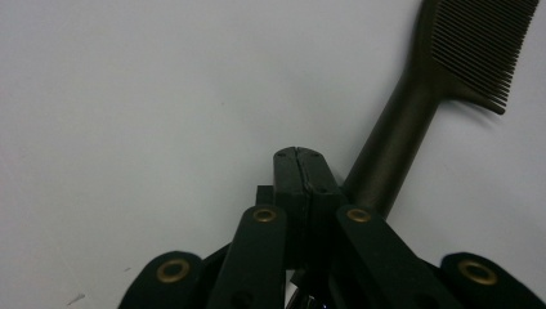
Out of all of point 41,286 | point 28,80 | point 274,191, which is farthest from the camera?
point 28,80

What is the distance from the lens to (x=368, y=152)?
0.324ft

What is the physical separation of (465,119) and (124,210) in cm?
15.2

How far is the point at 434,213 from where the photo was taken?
0.371 ft

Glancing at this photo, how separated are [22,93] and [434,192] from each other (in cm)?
18.4

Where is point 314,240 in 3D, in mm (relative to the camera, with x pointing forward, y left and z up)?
(76, -11, -23)

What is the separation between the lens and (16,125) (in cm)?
11.9

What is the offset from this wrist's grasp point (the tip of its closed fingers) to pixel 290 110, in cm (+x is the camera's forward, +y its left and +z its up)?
(1.2, 0.1, 2.6)

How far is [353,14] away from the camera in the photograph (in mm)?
141

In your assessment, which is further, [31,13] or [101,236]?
[31,13]

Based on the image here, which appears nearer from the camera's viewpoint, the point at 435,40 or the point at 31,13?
the point at 435,40

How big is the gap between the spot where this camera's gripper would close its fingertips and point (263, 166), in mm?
13

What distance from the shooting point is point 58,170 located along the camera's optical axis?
0.373 feet

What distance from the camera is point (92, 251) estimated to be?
105 millimetres

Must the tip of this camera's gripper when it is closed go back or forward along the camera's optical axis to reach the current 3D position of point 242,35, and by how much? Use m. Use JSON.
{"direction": "forward", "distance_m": 0.024}

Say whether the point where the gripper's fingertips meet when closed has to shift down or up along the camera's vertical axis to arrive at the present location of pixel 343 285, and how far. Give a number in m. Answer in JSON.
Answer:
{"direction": "down", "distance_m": 0.025}

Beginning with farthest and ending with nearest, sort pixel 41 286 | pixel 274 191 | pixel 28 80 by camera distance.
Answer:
pixel 28 80 → pixel 41 286 → pixel 274 191

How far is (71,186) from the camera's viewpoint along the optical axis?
11.2cm

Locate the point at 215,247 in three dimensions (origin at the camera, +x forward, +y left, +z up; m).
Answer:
(0.107, 0.022, -0.036)

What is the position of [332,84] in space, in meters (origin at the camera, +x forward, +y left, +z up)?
(0.129, -0.028, 0.032)

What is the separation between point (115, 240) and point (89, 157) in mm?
36

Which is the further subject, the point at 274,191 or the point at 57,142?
the point at 57,142

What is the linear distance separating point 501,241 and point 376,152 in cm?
6.7

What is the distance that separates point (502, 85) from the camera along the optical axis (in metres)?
0.129

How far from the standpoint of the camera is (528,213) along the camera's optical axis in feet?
0.375

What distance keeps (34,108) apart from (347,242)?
0.140 m
